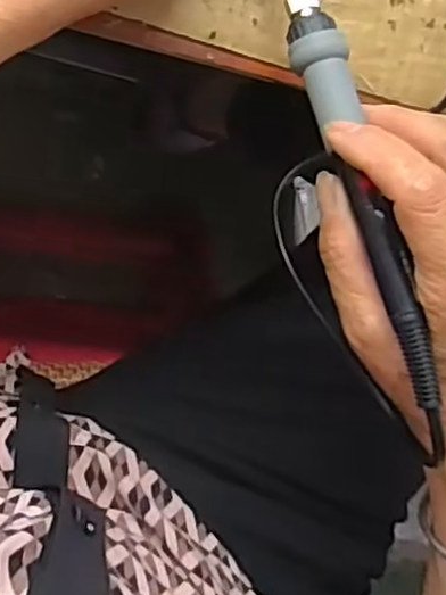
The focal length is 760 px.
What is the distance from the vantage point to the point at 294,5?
11.10 inches

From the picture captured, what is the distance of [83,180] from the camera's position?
1055 millimetres

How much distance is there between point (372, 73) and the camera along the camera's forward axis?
32.6cm

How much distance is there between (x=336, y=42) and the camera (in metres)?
0.278

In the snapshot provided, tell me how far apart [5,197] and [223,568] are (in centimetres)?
74.9

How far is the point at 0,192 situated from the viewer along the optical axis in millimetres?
1025

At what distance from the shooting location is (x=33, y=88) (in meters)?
0.997

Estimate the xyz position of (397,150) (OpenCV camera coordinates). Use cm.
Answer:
(5.8, -5.0, 25.0)

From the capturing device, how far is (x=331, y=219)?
0.927ft

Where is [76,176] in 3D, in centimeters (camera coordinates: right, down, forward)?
(-20.7, -17.3, 105.2)

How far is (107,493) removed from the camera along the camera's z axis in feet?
1.224

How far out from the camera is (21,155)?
1.022 metres

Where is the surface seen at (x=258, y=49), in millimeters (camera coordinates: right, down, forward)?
(16, -108, 316)
